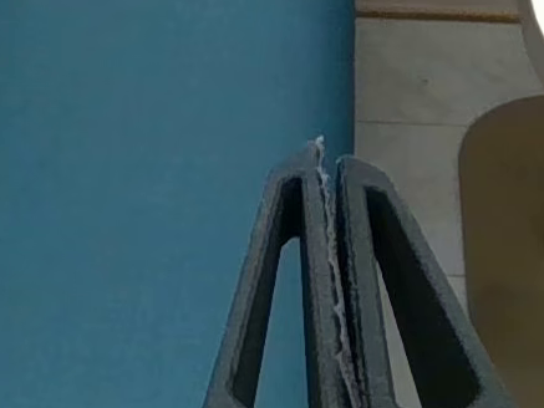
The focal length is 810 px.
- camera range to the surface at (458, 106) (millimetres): 1464
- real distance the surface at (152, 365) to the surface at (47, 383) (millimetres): 80
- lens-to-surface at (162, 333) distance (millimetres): 638
